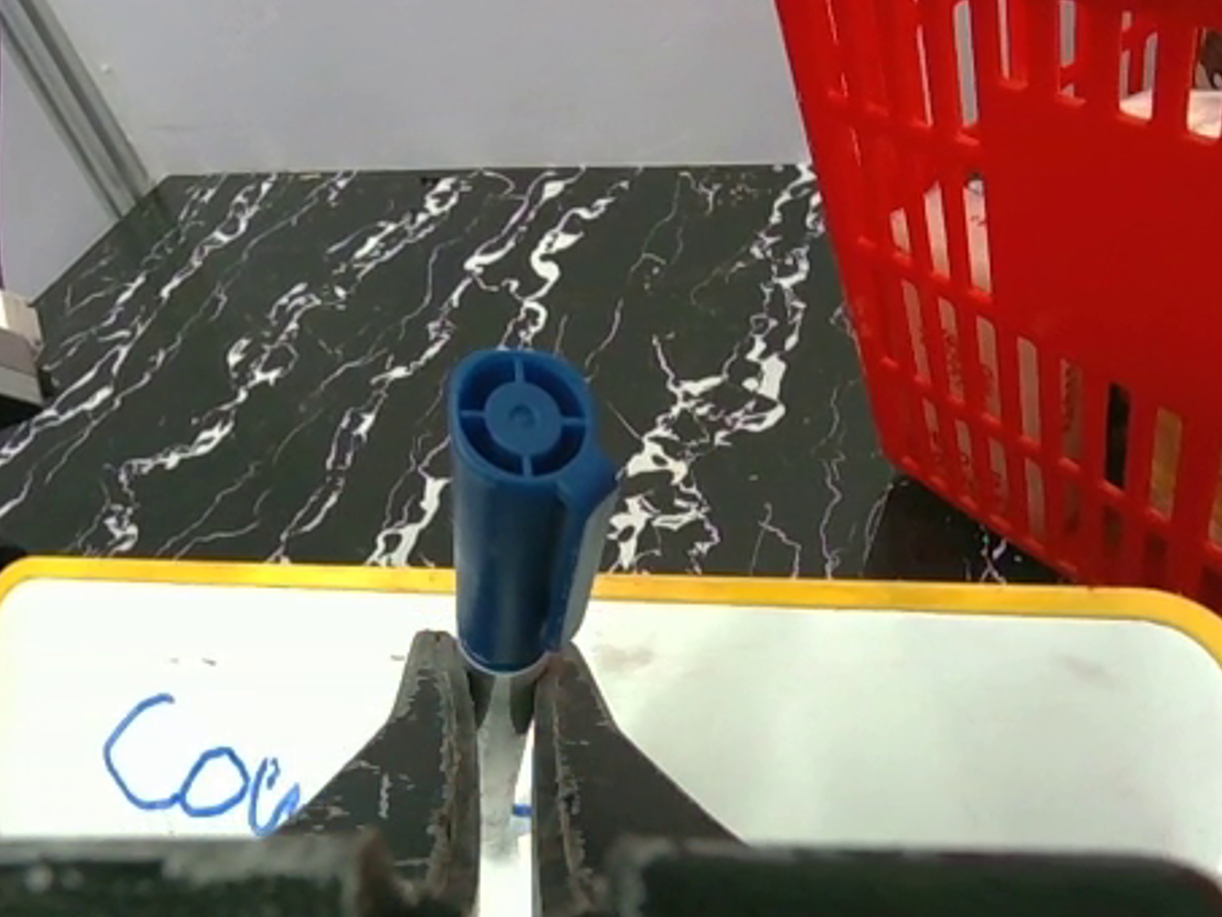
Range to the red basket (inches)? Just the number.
10.7
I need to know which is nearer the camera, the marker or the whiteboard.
marker
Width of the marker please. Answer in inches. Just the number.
0.5
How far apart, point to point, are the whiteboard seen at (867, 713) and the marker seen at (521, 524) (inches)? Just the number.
5.4
